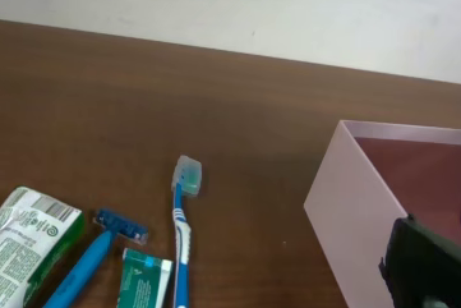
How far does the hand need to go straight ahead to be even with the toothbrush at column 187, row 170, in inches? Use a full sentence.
Moving straight along its axis, the tool tip reaches the level of the toothbrush at column 187, row 170 after 8.8 in.
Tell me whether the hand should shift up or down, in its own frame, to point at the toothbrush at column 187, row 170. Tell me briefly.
The gripper should go down.
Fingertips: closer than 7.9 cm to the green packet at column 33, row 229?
Nope.
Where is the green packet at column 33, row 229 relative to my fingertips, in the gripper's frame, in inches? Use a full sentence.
Move 3.8 in to the left, 4.5 in down and 4.9 in forward.
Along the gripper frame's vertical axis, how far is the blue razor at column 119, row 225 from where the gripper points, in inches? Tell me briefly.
It's 5.6 in down.
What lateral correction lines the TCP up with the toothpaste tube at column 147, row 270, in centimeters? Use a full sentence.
I need to move sideways to line up with the toothpaste tube at column 147, row 270, and the move is 2.8 cm to the left.
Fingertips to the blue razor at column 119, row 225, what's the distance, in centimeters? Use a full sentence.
The blue razor at column 119, row 225 lies roughly 21.9 cm from the fingertips.
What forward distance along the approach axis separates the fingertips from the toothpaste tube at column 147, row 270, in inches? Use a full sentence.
The fingertips would draw even with the toothpaste tube at column 147, row 270 after a forward move of 4.8 in.
